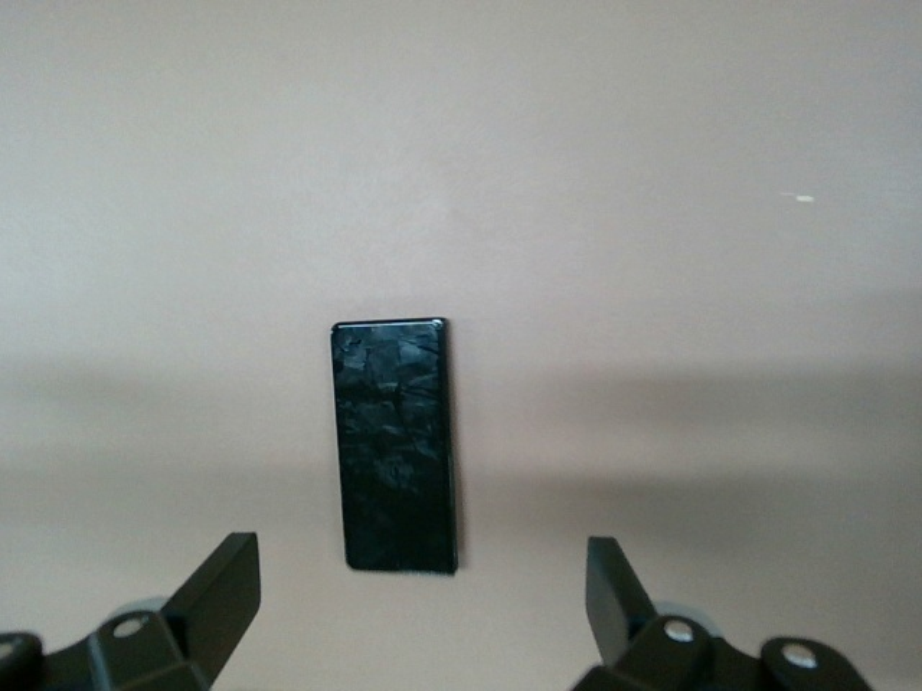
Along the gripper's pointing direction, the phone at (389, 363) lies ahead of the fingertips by 0.18 m.
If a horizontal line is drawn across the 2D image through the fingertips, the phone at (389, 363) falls above it.
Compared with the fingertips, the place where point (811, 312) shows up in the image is higher.
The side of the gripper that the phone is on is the left.
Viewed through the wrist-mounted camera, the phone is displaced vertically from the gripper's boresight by 0.03 m up.
